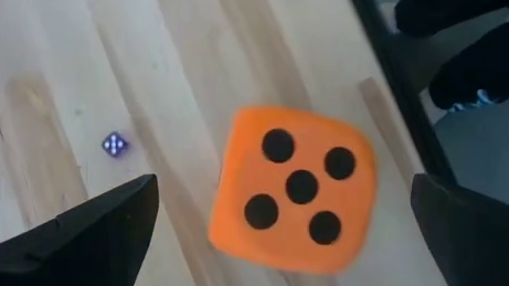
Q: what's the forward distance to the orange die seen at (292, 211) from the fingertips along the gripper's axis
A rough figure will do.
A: 5 centimeters.
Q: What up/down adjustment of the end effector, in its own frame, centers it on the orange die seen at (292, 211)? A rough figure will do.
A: 4 centimeters down.
